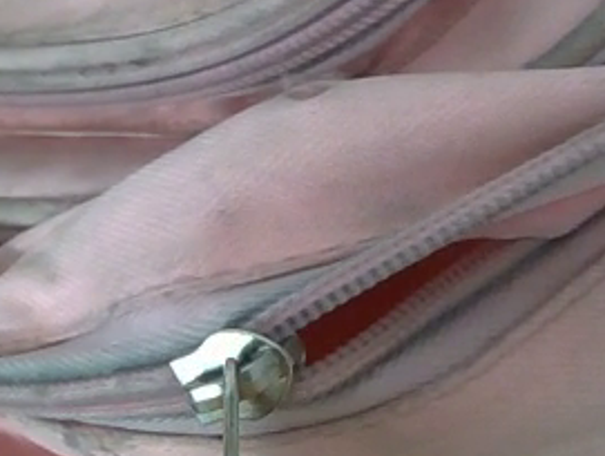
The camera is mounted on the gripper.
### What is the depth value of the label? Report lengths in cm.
not found

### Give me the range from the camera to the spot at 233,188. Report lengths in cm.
10.3 centimetres

